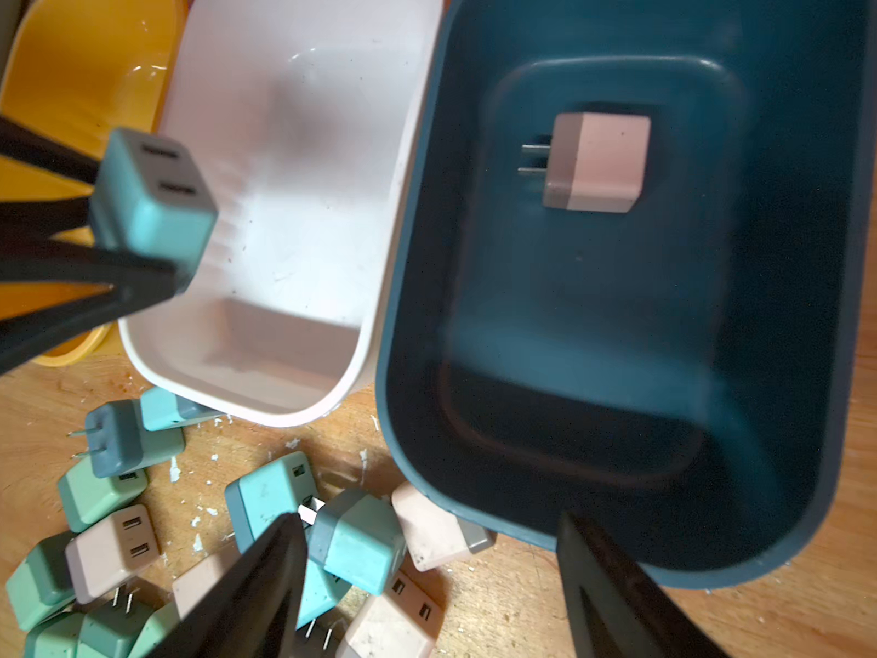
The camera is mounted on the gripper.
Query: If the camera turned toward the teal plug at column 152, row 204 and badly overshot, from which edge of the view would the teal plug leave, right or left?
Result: Right
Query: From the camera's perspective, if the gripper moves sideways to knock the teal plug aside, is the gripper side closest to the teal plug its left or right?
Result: Left
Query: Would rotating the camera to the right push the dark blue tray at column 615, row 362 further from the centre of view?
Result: No
